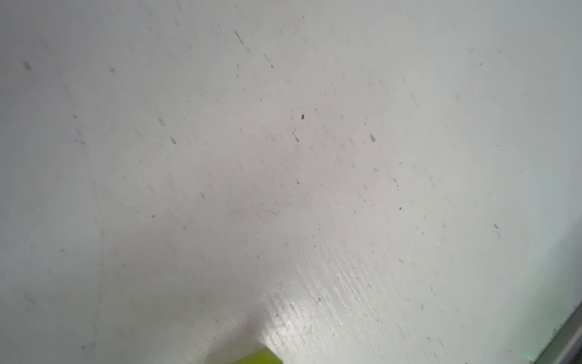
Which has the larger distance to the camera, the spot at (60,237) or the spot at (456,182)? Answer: The spot at (456,182).
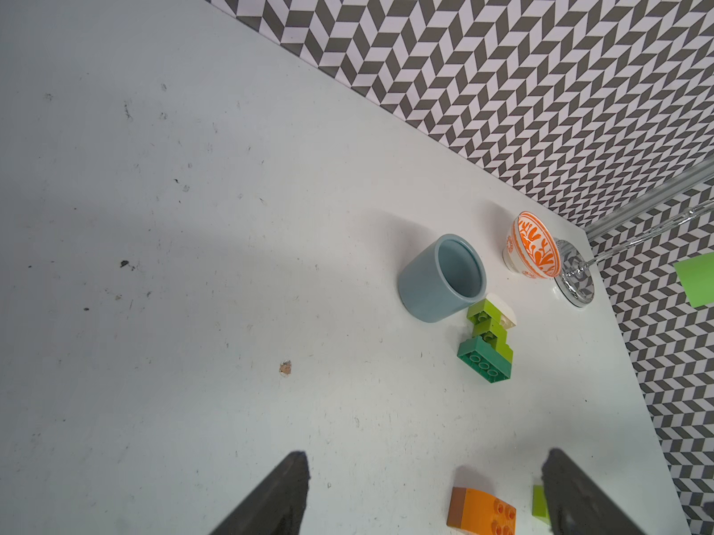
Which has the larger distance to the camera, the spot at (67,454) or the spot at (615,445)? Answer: The spot at (615,445).
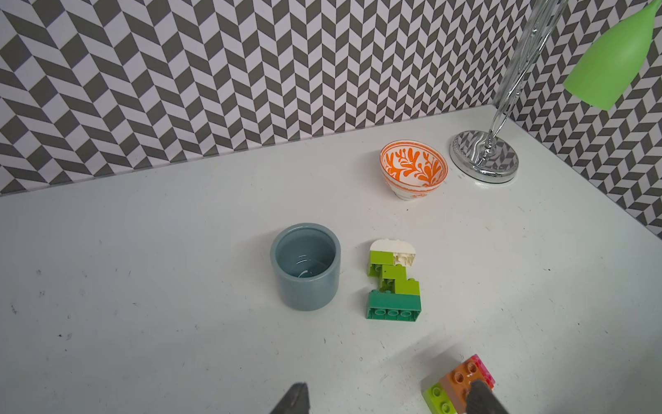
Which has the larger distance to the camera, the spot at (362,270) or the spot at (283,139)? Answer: The spot at (283,139).
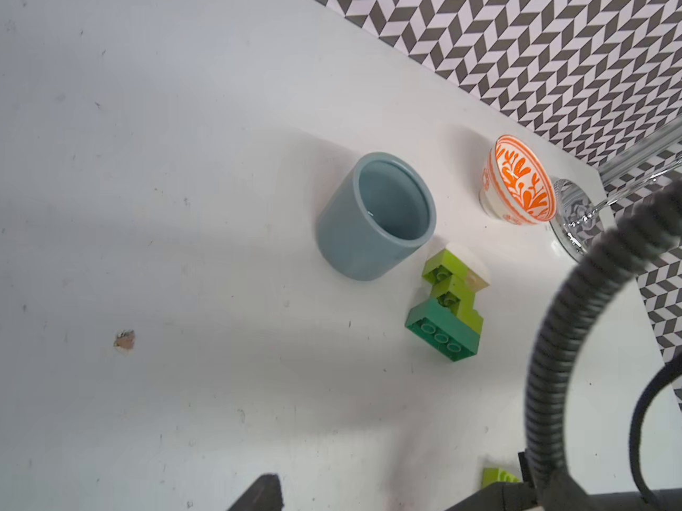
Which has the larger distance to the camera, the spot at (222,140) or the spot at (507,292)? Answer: The spot at (507,292).
